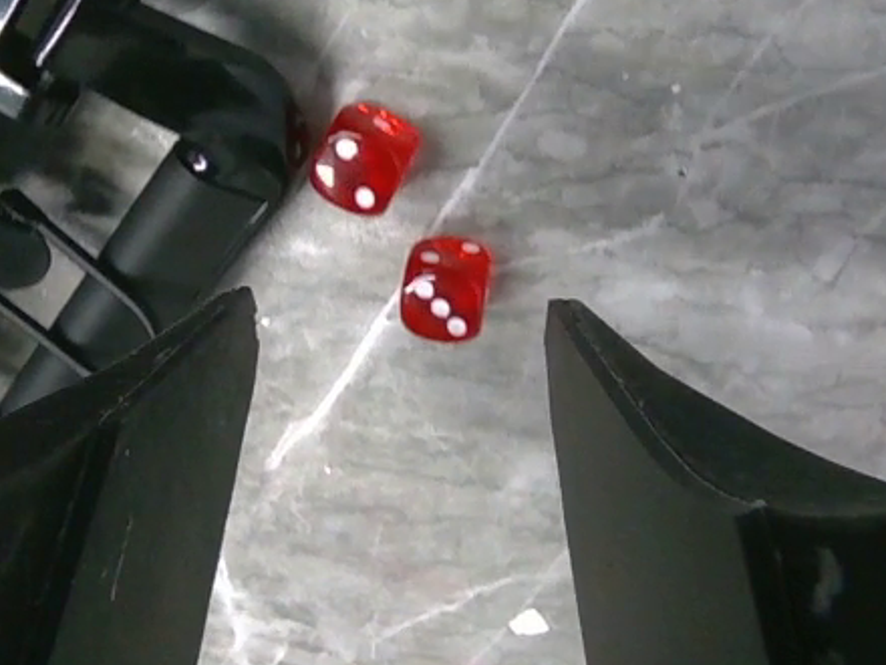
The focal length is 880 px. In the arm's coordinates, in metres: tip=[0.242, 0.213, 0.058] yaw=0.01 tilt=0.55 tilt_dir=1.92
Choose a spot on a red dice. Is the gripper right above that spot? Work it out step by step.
Red dice: at (369, 146)
Spot straight below the gripper: (449, 214)
Offset right in the image ~ -0.015 m
Offset up in the image ~ 0.018 m
Image right, in the arm's axes = (cos(yaw), sin(yaw)) = (cos(0.01), sin(0.01)) = (1.000, 0.010)
Image up, in the arm's axes = (-sin(yaw), cos(yaw)) = (-0.010, 1.000)
Move = offset right * image right + offset up * image up = -0.015 * (1.000, 0.010) + 0.018 * (-0.010, 1.000) = (-0.015, 0.018) m
New position = tip + move = (0.242, 0.213) + (-0.015, 0.018) = (0.227, 0.231) m
Distance to move = sqrt((-0.015)**2 + 0.018**2) = 0.023 m
Lined up (within 0.02 m)? 0.023 >= 0.02, so no
